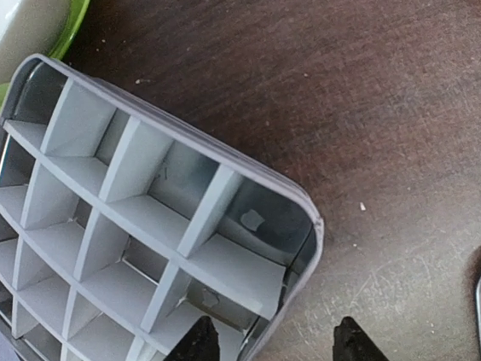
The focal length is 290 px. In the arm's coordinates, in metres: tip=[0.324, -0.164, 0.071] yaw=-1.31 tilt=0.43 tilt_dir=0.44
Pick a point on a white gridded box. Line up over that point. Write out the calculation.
White gridded box: at (137, 227)
Going straight down, the gripper lands at: (277, 318)
Offset right in the image ≈ -0.058 m
Offset up in the image ≈ 0.035 m
Image right, in the arm's axes = (cos(yaw), sin(yaw)) = (cos(-1.31), sin(-1.31)) = (0.258, -0.966)
Image up, in the arm's axes = (-sin(yaw), cos(yaw)) = (0.966, 0.258)
Move = offset right × image right + offset up × image up = -0.058 × (0.258, -0.966) + 0.035 × (0.966, 0.258) = (0.019, 0.065) m
New position = tip + move = (0.324, -0.164) + (0.019, 0.065) = (0.343, -0.099) m
Length of the move = √(0.019² + 0.065²) = 0.068 m
Lined up already (within 0.02 m)? 0.068 ≥ 0.02, so no
